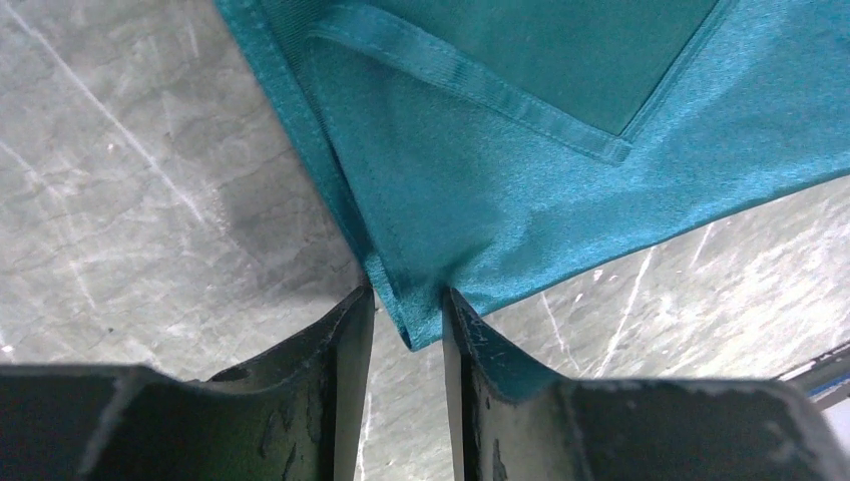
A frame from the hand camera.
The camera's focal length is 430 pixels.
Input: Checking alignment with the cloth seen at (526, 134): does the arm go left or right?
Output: right
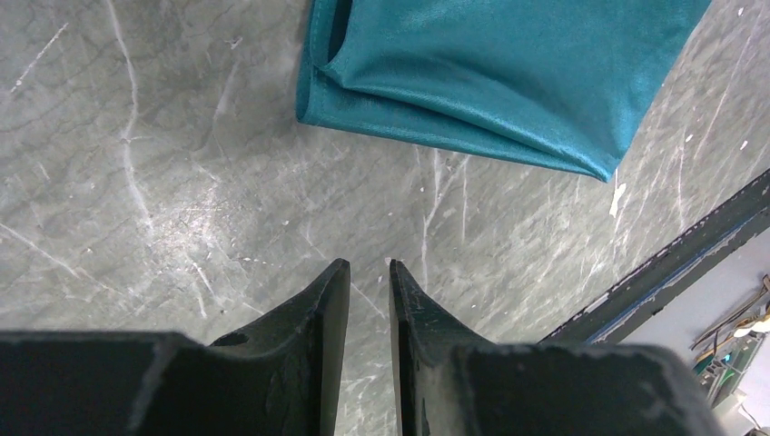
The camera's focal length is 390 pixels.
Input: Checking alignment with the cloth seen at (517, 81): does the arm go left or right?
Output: right
